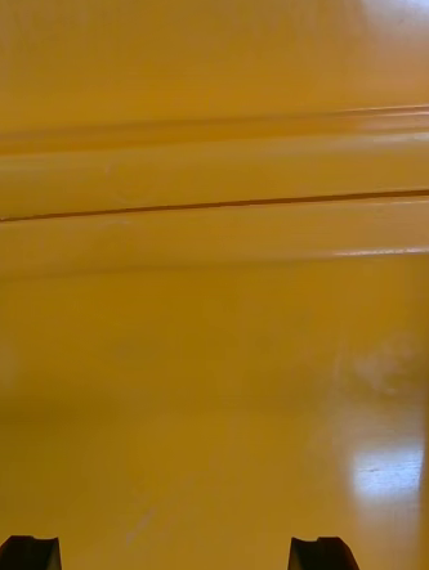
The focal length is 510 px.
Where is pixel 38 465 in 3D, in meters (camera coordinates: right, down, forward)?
(-0.078, 0.080, 0.218)

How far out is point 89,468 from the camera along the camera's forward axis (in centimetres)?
22.0

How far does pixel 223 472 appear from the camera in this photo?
0.226 m

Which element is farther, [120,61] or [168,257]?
[120,61]

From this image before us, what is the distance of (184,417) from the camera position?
21.6 centimetres

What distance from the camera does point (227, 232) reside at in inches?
5.10

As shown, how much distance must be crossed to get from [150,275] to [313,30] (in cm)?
10.3

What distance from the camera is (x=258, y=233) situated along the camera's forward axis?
13.0 centimetres

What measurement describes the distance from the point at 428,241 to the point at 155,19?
113 millimetres

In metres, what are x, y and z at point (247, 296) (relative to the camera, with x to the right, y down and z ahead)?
(0.013, 0.005, 0.203)

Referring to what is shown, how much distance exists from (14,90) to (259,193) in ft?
0.336

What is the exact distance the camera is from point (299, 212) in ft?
0.425

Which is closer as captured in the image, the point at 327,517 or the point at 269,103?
the point at 269,103

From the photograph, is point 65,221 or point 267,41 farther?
point 267,41

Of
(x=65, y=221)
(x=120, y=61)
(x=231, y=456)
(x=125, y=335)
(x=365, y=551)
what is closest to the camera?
(x=65, y=221)

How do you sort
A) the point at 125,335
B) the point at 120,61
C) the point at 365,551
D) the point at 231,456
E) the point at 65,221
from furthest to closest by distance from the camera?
the point at 365,551, the point at 231,456, the point at 125,335, the point at 120,61, the point at 65,221

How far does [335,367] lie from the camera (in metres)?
0.215

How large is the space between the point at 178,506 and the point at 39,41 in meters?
0.199

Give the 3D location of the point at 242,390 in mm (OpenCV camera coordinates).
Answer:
(12, 45, 215)

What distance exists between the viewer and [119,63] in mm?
174

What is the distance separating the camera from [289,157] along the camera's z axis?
0.413ft

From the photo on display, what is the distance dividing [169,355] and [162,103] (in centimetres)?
9.7
